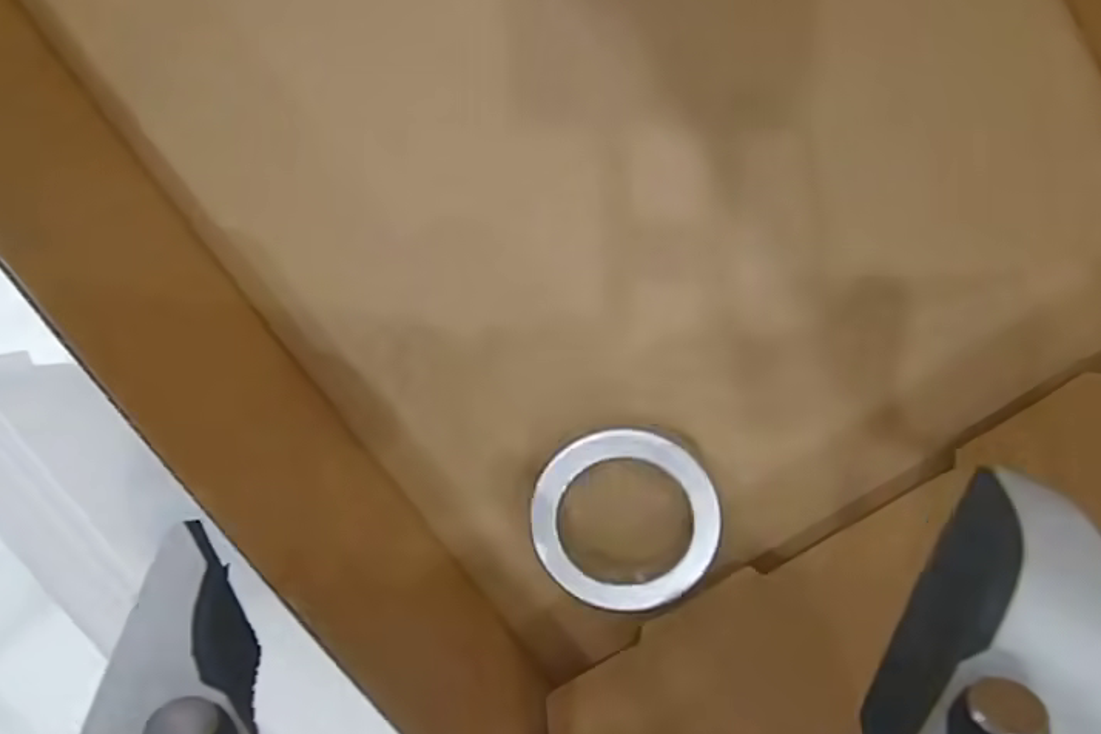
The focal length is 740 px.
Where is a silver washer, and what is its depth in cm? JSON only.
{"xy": [642, 446], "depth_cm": 19.1}
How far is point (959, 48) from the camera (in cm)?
16.3
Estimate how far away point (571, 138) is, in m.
0.177
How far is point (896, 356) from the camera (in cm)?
18.5
